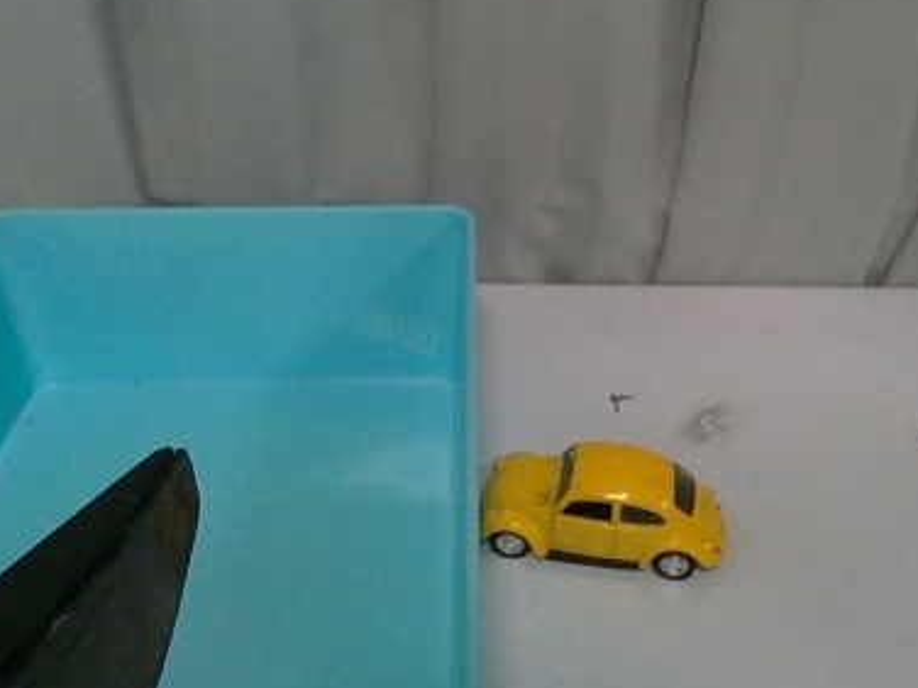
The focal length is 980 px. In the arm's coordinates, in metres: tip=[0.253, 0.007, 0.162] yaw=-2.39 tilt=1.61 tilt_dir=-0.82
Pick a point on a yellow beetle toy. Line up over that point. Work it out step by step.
Yellow beetle toy: pixel (604, 508)
Where the gripper would land: below the picture
Gap right in the picture ≈ 0.046 m
Gap up in the picture ≈ 0.228 m
Picture right, in the arm's axes = (cos(yaw), sin(yaw)) = (cos(-2.39), sin(-2.39)) = (-0.731, -0.683)
Picture up, in the arm's axes = (-sin(yaw), cos(yaw)) = (0.683, -0.731)
Move = gap right × picture right + gap up × picture up = 0.046 × (-0.731, -0.683) + 0.228 × (0.683, -0.731) = (0.122, -0.198) m
Target = tip + move = (0.253, 0.007) + (0.122, -0.198) = (0.375, -0.191) m
Distance to move = √(0.122² + (-0.198)²) = 0.233 m
Lined up already (within 0.02 m)? 0.233 ≥ 0.02, so no
